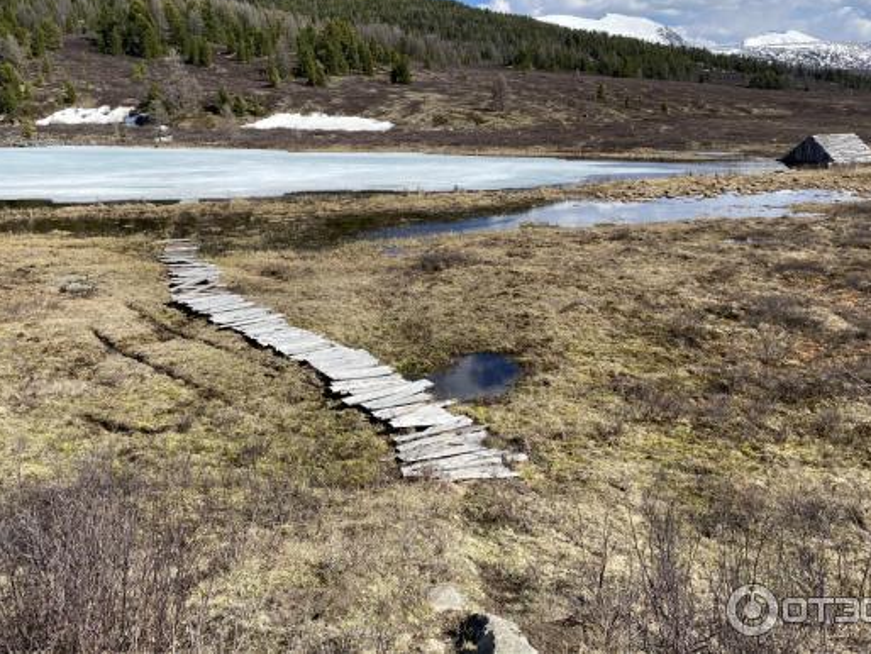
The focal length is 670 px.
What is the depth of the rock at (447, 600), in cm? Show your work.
Edges: (426, 599), (466, 599)
Real size ≈ 34.9 cm
Size in pixels = 466 - 426 = 40 px
Distance = focal length × real size / size in pixels = 670 × 34.9 / 40 = 584.6 cm
